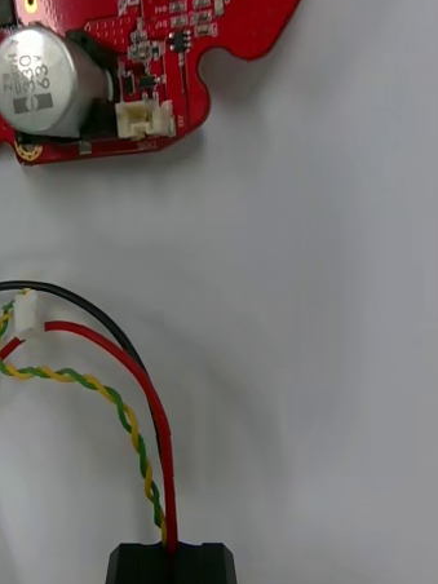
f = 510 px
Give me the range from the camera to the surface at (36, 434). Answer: 11.8 centimeters
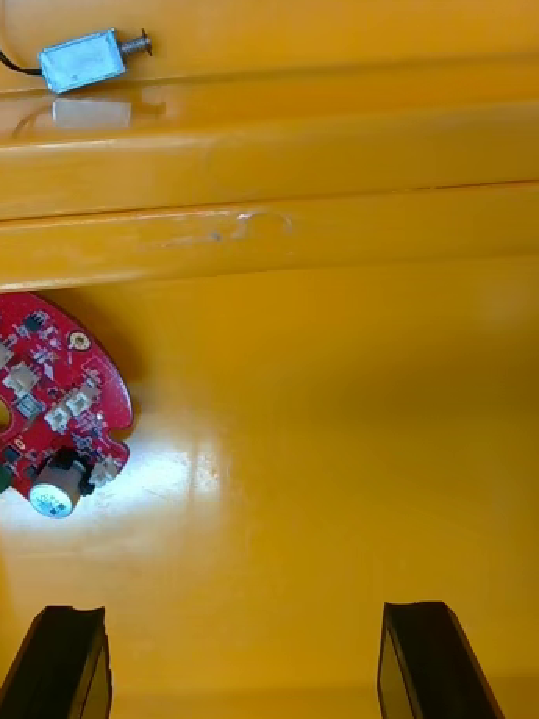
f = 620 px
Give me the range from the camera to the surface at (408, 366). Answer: 21.2 centimeters
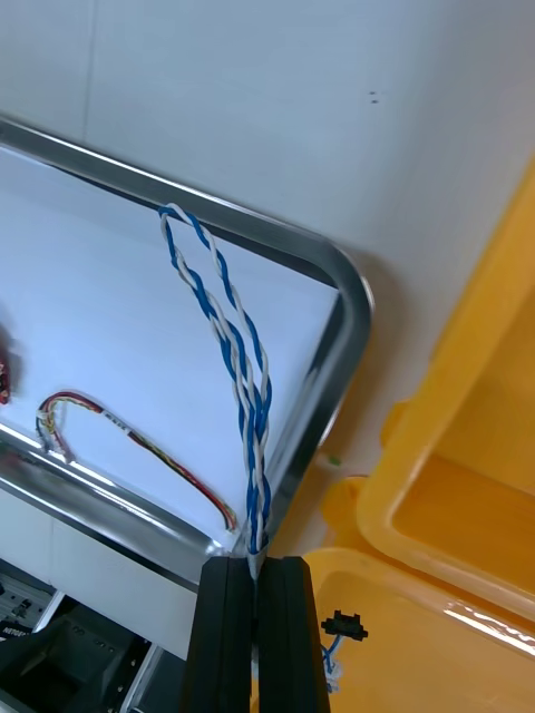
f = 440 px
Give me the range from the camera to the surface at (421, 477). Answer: 22.3 centimeters
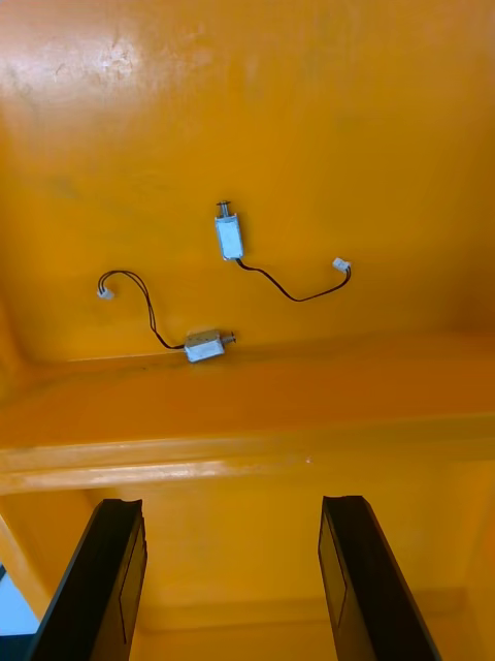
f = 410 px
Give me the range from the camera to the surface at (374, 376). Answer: 21.0 centimeters
